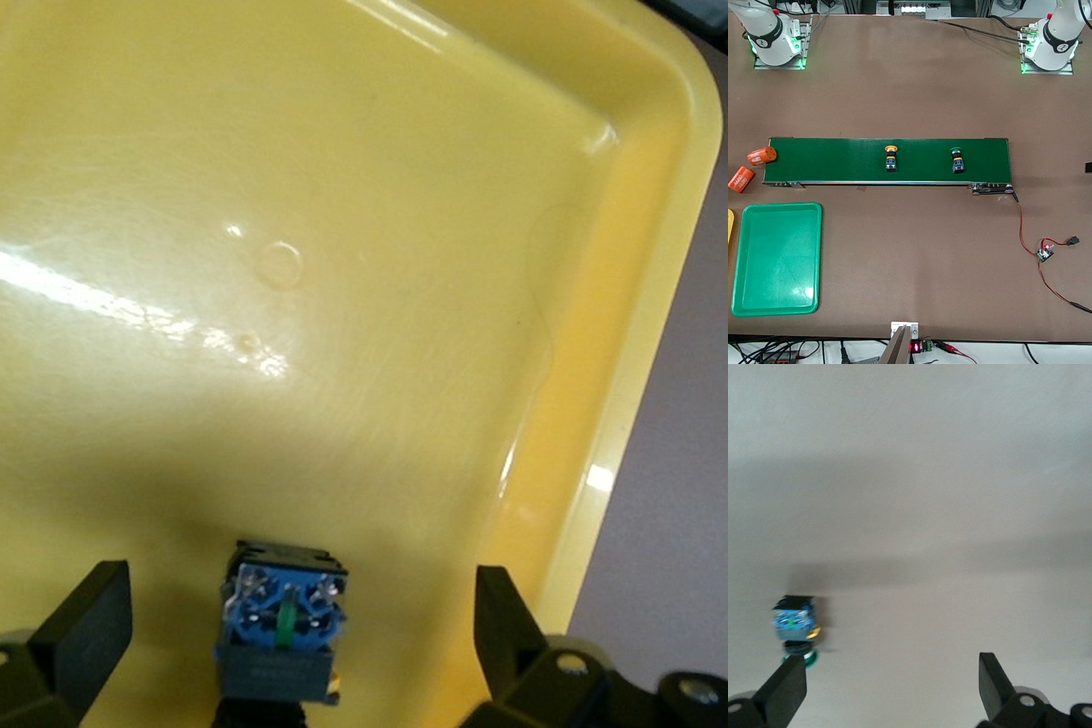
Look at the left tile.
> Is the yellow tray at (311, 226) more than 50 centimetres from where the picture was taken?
no
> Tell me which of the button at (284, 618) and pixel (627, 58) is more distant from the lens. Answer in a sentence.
Between the button at (284, 618) and pixel (627, 58), the more distant from the lens is pixel (627, 58).
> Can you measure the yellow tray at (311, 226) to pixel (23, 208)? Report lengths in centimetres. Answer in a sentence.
The straight-line distance between the yellow tray at (311, 226) and pixel (23, 208) is 9.2 centimetres.
